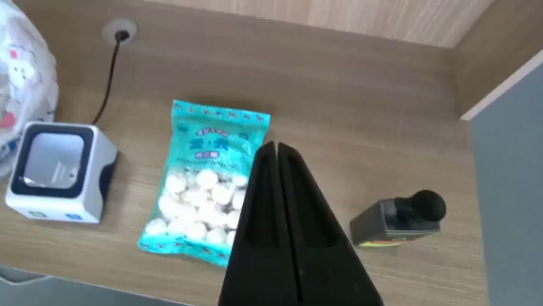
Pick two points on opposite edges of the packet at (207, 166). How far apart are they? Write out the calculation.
Physical size ≈ 21.7 cm
Edges: (185, 255), (222, 107)
Apparent size = sqrt((222 - 185)^2 + (255 - 107)^2) = 153 px
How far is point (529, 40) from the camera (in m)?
0.391
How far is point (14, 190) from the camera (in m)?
0.361
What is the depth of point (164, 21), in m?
0.558
